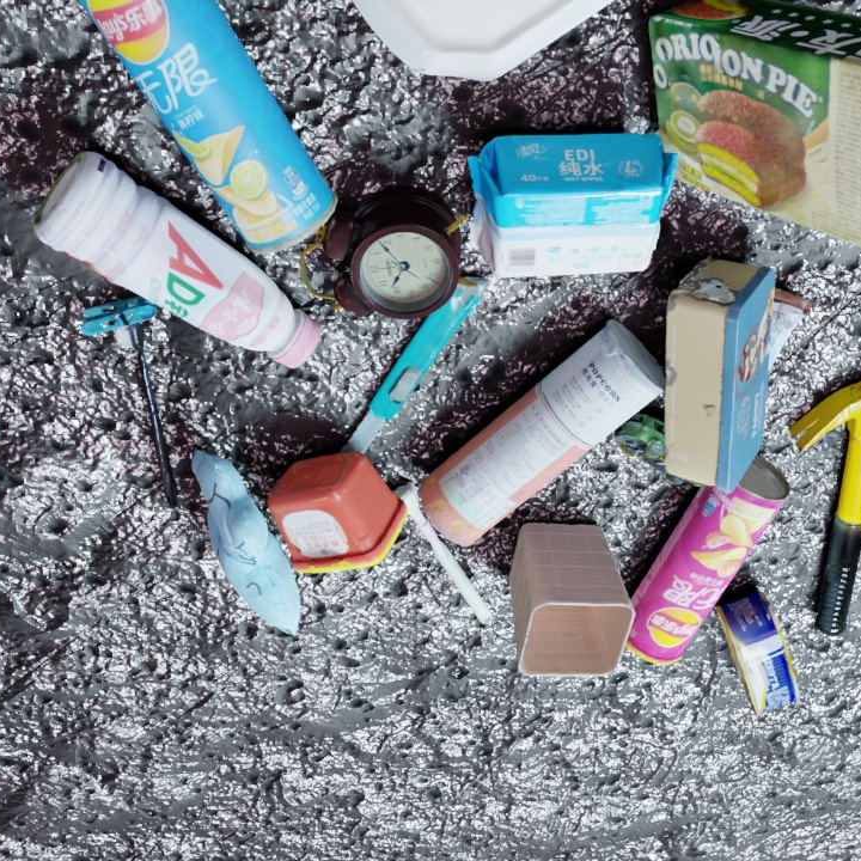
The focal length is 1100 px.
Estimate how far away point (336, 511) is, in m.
0.845
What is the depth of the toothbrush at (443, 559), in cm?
98.5
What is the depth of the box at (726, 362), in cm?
85.1
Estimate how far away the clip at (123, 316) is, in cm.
78.6
